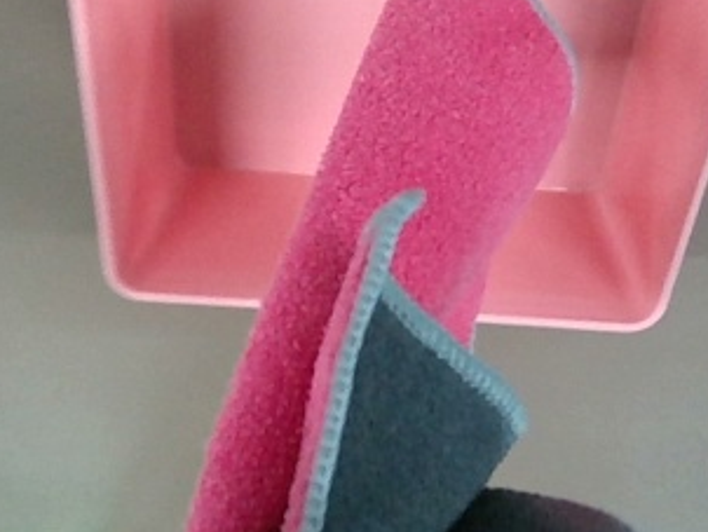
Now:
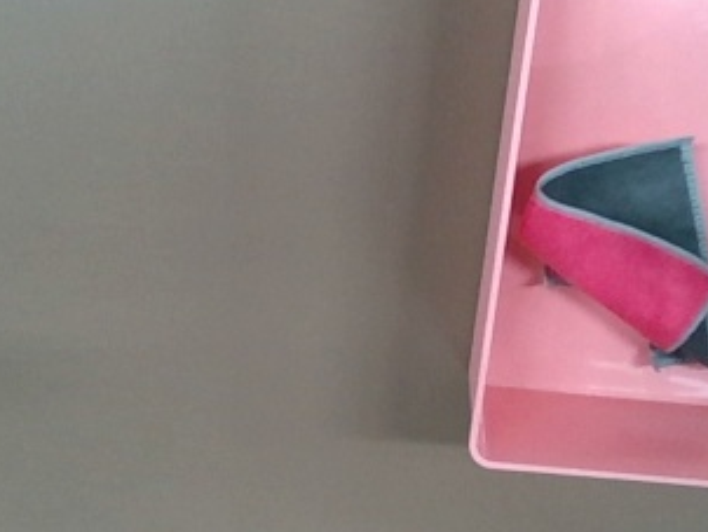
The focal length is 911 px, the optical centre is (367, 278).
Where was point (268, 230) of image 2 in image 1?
out of view
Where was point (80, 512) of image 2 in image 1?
out of view
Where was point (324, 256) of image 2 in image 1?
out of view
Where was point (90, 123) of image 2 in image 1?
out of view
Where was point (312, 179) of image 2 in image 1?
out of view
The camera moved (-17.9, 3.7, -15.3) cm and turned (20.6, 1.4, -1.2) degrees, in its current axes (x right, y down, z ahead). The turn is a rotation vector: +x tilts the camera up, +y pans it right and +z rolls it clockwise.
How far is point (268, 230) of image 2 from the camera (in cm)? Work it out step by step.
In image 1: out of view, so can't triangulate
Depth by eye ≈ 58.3 cm
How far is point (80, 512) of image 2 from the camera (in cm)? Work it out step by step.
In image 1: out of view, so can't triangulate
Depth by eye ≈ 63.7 cm
